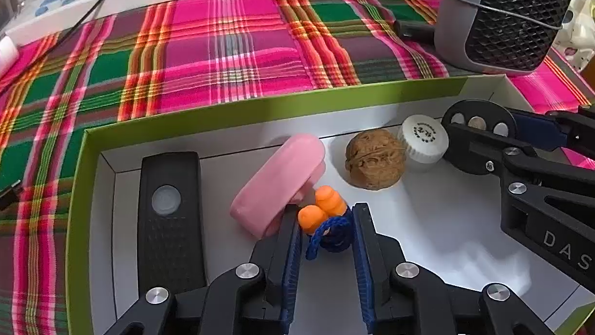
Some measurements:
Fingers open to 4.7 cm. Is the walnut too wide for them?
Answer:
No
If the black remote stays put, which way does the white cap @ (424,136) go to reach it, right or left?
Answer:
Left
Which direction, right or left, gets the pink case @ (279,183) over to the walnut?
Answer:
Right
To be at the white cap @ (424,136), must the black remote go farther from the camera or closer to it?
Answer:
Farther
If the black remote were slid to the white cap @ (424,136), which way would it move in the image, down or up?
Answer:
Up
